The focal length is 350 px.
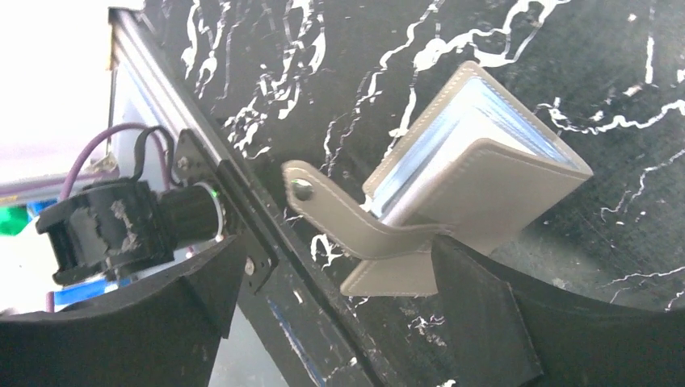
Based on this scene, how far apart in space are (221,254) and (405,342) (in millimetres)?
182

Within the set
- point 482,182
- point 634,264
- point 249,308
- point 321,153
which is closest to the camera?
point 482,182

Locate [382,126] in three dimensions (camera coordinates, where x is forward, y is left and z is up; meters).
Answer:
(0.227, -0.025, 0.046)

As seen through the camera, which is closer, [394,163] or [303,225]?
[394,163]

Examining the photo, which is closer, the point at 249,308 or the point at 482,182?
the point at 482,182

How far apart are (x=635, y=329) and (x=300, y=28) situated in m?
0.262

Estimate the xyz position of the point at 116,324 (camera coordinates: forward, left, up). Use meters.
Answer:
(0.064, 0.042, -0.024)

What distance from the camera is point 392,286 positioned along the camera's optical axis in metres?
0.173

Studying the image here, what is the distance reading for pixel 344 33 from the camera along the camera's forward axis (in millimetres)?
230

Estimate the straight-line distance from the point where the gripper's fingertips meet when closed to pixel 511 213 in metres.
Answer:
0.077

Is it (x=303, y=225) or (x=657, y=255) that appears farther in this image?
(x=303, y=225)

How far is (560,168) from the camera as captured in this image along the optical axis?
0.138m

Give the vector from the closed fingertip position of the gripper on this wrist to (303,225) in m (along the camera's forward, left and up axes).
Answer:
(0.153, 0.032, -0.005)

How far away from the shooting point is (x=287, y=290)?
0.345 metres

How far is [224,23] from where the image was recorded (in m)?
0.316

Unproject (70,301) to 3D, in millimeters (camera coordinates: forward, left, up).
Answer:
(686, 540, -208)

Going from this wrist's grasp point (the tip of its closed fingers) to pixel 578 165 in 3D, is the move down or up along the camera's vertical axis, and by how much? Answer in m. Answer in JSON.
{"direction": "up", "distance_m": 0.033}

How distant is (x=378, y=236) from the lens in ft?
0.440

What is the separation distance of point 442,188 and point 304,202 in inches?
2.04

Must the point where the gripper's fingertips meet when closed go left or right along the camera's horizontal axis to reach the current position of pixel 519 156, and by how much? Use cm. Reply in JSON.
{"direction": "right", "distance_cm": 6.6}

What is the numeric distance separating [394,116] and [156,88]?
0.358 meters

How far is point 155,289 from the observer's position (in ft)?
0.283

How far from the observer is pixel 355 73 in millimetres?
231

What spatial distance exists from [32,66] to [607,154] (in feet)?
2.038

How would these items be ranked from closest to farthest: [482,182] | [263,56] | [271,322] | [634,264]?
[482,182]
[634,264]
[263,56]
[271,322]

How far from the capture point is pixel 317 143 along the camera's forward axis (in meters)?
0.270

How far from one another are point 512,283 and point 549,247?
0.353 feet
